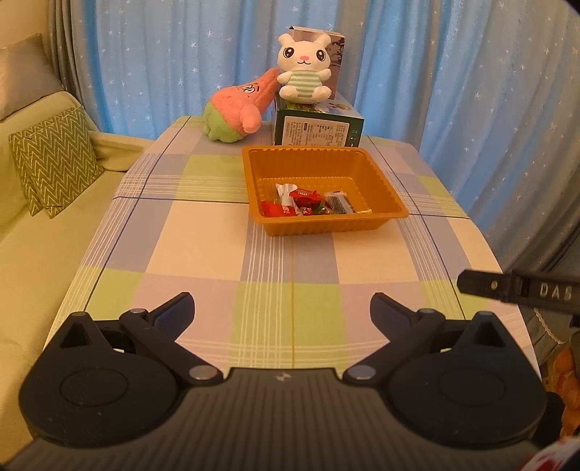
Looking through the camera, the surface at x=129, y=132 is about 45.9 in away.
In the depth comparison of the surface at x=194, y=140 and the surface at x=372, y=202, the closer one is the surface at x=372, y=202.
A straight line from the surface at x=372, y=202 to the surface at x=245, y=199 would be 9.9 in long.
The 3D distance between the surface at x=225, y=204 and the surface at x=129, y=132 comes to 41.6 in.
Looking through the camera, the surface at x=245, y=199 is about 20.3 in away.
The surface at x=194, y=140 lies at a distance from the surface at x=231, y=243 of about 15.2 in.
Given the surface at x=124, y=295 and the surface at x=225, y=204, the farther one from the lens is the surface at x=225, y=204.
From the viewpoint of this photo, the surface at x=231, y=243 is 17.1 in away.
